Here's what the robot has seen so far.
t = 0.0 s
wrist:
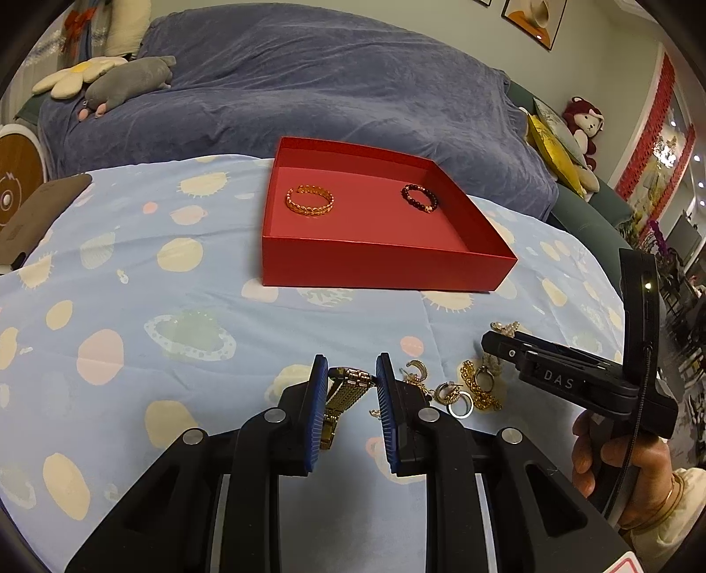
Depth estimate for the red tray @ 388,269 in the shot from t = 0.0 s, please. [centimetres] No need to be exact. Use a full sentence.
The camera's distance to the red tray @ 388,269 in the shot from t = 0.0 s comes out to 22 centimetres.

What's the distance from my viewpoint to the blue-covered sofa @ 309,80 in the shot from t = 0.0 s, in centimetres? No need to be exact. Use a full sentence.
The blue-covered sofa @ 309,80 in the shot from t = 0.0 s appears at a camera distance of 83 centimetres.

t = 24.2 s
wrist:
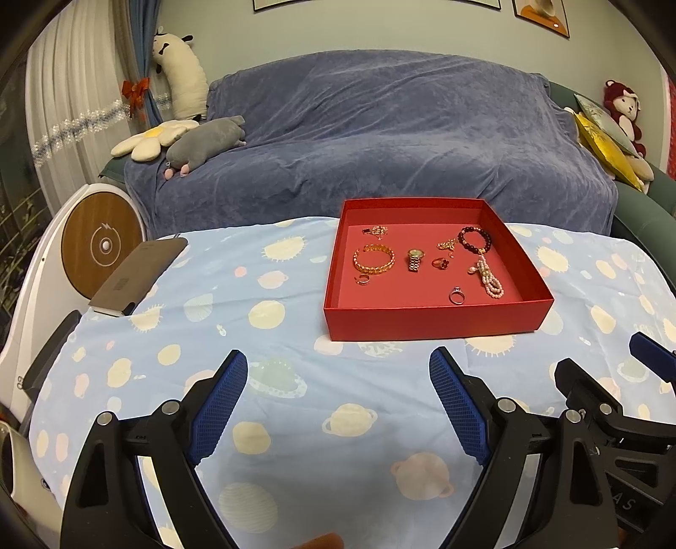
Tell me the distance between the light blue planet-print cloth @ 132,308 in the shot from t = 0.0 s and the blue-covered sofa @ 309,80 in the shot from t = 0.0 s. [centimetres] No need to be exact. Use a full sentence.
The Euclidean distance from the light blue planet-print cloth @ 132,308 in the shot from t = 0.0 s to the blue-covered sofa @ 309,80 in the shot from t = 0.0 s measures 111 centimetres.

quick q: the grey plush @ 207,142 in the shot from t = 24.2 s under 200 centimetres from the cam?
yep

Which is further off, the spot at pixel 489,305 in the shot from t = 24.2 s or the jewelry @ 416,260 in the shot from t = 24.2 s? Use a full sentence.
Measured from the camera, the farther of the spot at pixel 489,305 in the shot from t = 24.2 s and the jewelry @ 416,260 in the shot from t = 24.2 s is the jewelry @ 416,260 in the shot from t = 24.2 s.

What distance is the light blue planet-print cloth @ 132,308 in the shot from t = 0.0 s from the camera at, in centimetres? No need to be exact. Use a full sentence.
From where the picture was taken, the light blue planet-print cloth @ 132,308 in the shot from t = 0.0 s is about 16 centimetres away.

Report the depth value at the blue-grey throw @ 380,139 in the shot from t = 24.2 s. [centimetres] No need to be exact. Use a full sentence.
The blue-grey throw @ 380,139 in the shot from t = 24.2 s lies at roughly 89 centimetres from the camera.

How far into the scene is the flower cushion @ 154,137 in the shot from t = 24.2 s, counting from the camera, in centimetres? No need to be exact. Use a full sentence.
The camera is separated from the flower cushion @ 154,137 in the shot from t = 24.2 s by 88 centimetres.

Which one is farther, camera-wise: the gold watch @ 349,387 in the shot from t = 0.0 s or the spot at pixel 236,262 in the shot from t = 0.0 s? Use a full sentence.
Looking at the gold watch @ 349,387 in the shot from t = 0.0 s and the spot at pixel 236,262 in the shot from t = 0.0 s, the one further back is the spot at pixel 236,262 in the shot from t = 0.0 s.

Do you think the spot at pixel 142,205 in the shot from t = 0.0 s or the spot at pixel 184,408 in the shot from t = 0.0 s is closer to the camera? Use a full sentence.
Between the spot at pixel 184,408 in the shot from t = 0.0 s and the spot at pixel 142,205 in the shot from t = 0.0 s, the nearer to the camera turns out to be the spot at pixel 184,408 in the shot from t = 0.0 s.

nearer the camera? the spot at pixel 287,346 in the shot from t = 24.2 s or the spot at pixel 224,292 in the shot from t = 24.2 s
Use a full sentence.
Between the spot at pixel 224,292 in the shot from t = 24.2 s and the spot at pixel 287,346 in the shot from t = 24.2 s, the nearer to the camera turns out to be the spot at pixel 287,346 in the shot from t = 24.2 s.

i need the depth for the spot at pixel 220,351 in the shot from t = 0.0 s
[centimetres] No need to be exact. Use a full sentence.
The range from the camera to the spot at pixel 220,351 in the shot from t = 0.0 s is 16 centimetres.

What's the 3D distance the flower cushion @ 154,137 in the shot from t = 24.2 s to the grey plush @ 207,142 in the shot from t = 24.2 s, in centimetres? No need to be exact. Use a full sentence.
Measured point to point, the flower cushion @ 154,137 in the shot from t = 24.2 s and the grey plush @ 207,142 in the shot from t = 24.2 s are 32 centimetres apart.

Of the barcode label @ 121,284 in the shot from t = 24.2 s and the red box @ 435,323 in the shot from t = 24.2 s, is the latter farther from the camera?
nope

